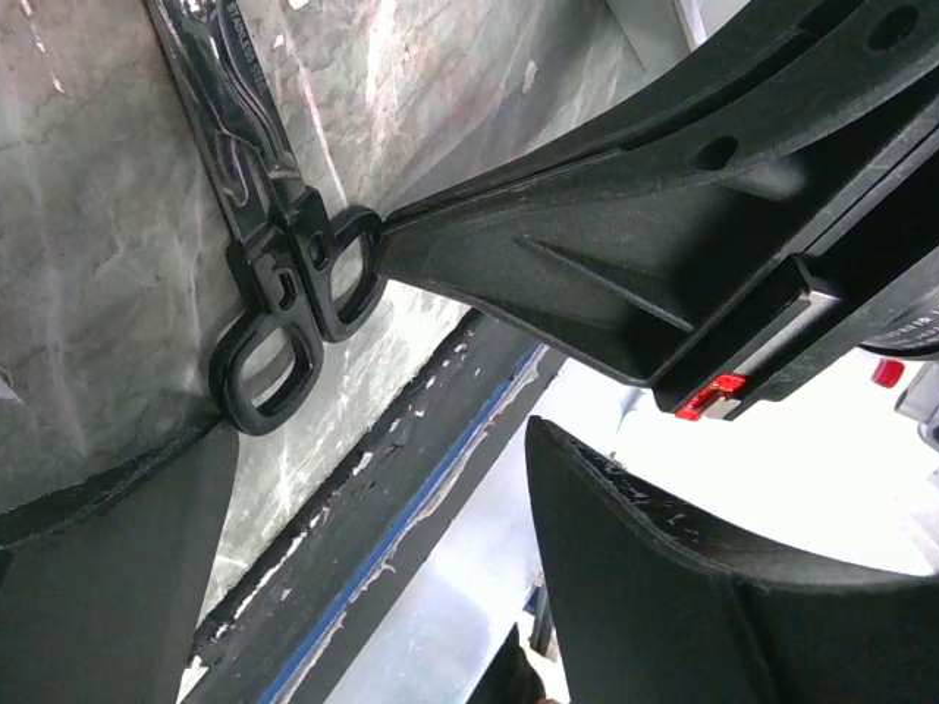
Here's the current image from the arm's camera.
[request] Distance from the jaw tips to the scissors along the approach axis (centimetres)? Format: JSON
[reply] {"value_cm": 2.4}
[request] What is the lateral distance, with direction, from the gripper tips to the scissors (centimetres)? Format: JSON Use signs: + is right.
[reply] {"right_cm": -1.9}
